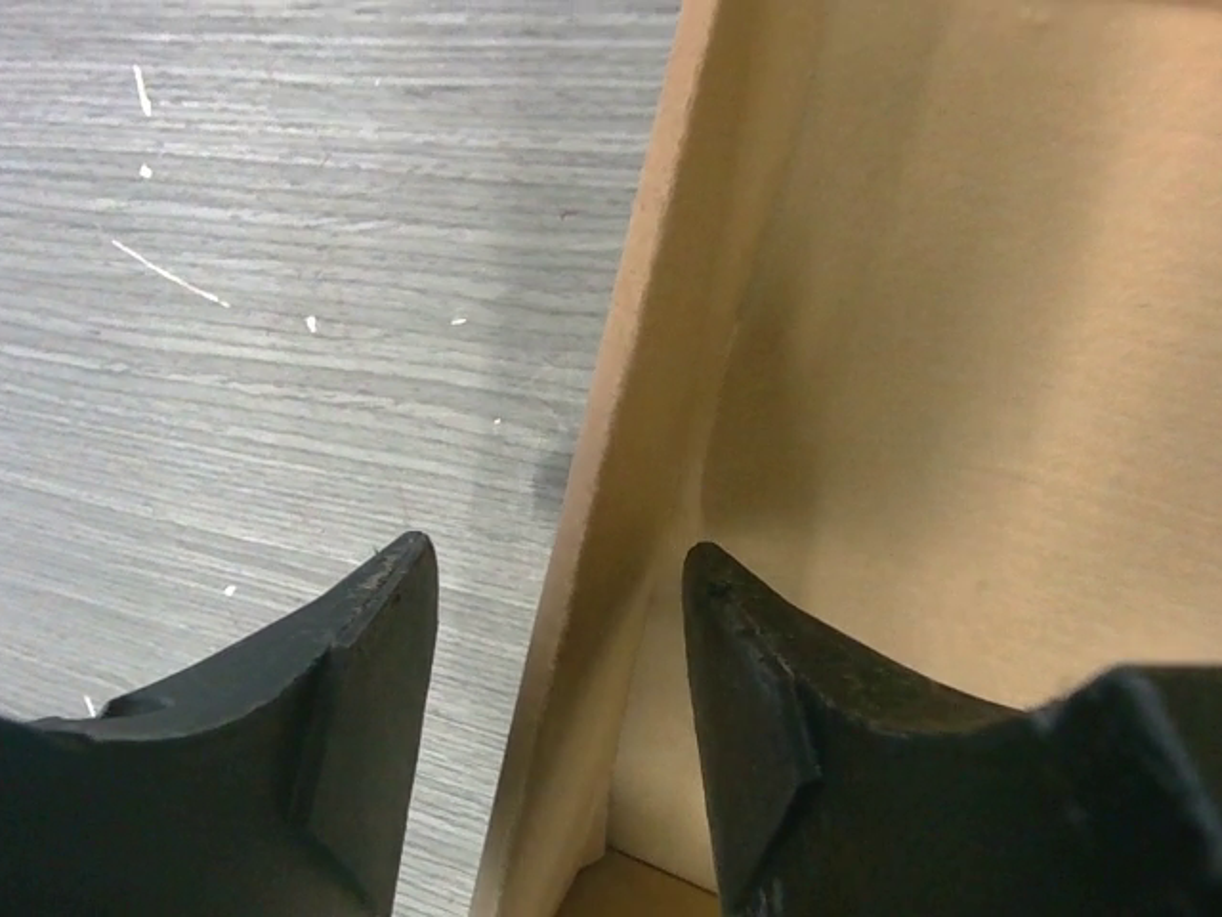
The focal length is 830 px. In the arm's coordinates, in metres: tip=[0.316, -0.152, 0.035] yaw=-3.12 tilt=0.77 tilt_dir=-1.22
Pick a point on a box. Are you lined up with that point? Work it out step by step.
Box: at (988, 381)
Going straight down, the gripper lands at: (588, 536)
Gap right in the image: about 0.072 m
Gap up in the image: about 0.032 m
Image right, in the arm's axes = (cos(yaw), sin(yaw)) = (cos(-3.12), sin(-3.12)) = (-1.000, -0.022)
Image up, in the arm's axes = (-sin(yaw), cos(yaw)) = (0.022, -1.000)
Move = gap right * image right + gap up * image up = 0.072 * (-1.000, -0.022) + 0.032 * (0.022, -1.000) = (-0.071, -0.034) m
Target = tip + move = (0.316, -0.152) + (-0.071, -0.034) = (0.245, -0.186) m
Distance to move = sqrt((-0.071)^2 + (-0.034)^2) = 0.079 m
Lined up (within 0.02 m)? 0.079 >= 0.02, so no
